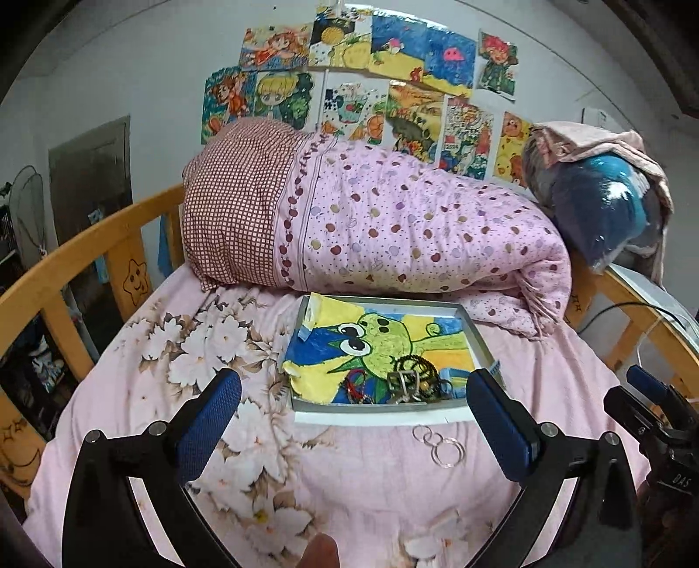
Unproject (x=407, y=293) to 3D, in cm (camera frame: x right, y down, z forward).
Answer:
(12.3, -0.2, 57.9)

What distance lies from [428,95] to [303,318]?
1089mm

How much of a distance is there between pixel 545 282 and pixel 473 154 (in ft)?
2.87

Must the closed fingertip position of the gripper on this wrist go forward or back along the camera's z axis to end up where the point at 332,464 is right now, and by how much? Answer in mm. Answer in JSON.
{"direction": "forward", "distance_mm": 157}

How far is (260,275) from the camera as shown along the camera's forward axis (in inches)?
21.26

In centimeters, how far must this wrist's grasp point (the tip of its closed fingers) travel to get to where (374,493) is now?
24.4

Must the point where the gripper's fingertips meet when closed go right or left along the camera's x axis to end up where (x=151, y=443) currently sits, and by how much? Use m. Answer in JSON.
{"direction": "left", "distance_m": 0.059}

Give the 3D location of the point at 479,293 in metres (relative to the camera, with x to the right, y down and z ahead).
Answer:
(0.302, -0.002, 0.579)

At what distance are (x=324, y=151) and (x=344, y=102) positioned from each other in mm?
586

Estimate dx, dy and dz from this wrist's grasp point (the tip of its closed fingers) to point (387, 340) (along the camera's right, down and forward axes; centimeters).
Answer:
(7.0, 5.3, 37.1)

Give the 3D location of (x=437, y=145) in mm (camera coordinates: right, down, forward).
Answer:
(393, -675, 1035)

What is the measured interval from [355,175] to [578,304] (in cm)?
67.0

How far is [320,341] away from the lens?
480 mm

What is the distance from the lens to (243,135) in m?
0.54

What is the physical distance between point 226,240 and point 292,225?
13.9 centimetres

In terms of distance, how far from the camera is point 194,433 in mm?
66

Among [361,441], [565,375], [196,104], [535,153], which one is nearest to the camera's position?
[361,441]

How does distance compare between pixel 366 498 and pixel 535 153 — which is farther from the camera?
pixel 535 153

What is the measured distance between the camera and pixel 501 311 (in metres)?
0.55

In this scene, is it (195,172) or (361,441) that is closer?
(361,441)

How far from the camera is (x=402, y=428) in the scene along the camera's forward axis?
348 millimetres

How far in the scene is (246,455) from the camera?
0.28 m

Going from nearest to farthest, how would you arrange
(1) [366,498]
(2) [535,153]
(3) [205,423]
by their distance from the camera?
(3) [205,423], (1) [366,498], (2) [535,153]

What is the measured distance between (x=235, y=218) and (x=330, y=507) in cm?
50.5

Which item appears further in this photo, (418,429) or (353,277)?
(353,277)

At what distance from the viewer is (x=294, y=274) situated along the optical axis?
522 mm

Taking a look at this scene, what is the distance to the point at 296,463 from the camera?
0.920 ft
